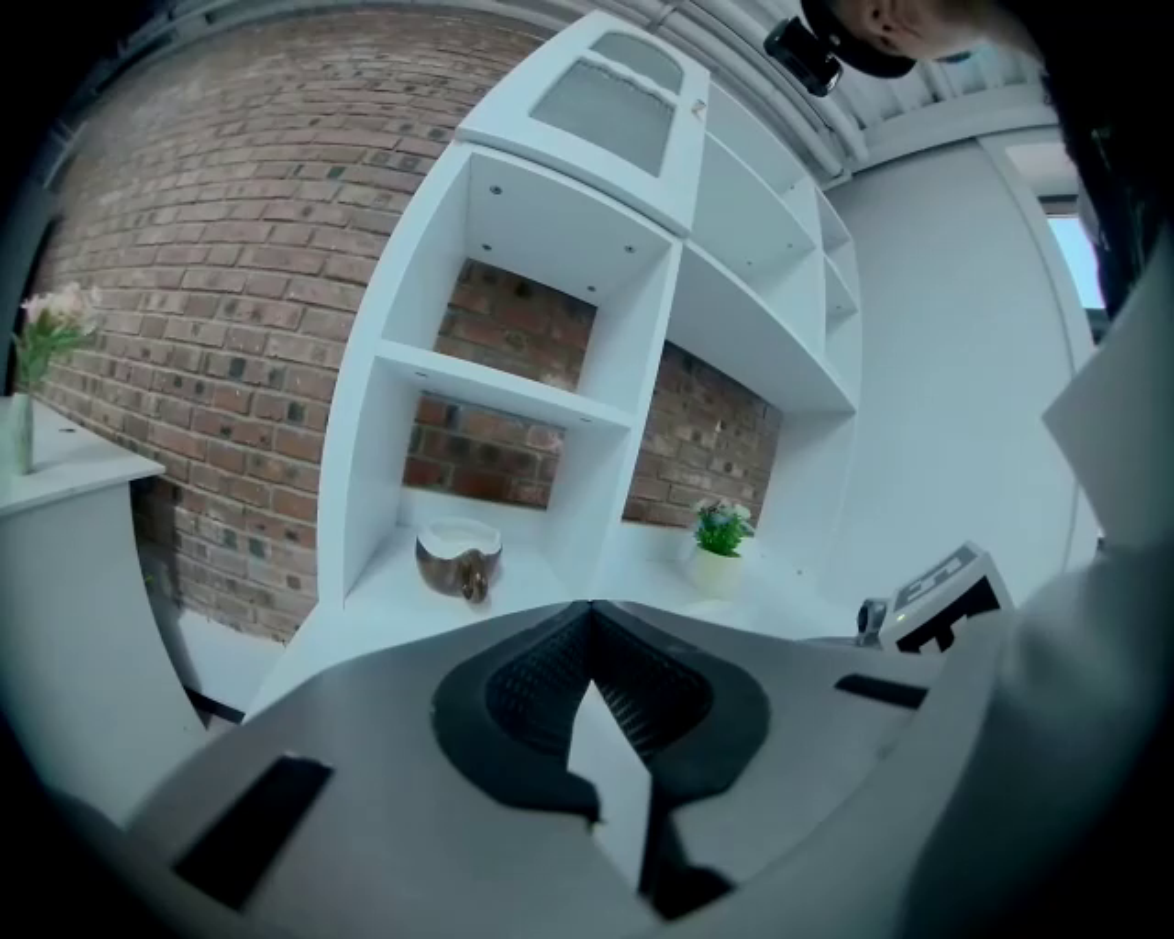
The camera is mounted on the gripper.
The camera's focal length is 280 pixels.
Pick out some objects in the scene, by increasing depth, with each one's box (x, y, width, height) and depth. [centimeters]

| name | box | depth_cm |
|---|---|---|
| brown and white bowl | [416, 517, 87, 86] | 25.6 |
| flower vase | [686, 547, 57, 53] | 50.4 |
| potted plant | [688, 499, 66, 101] | 50.6 |

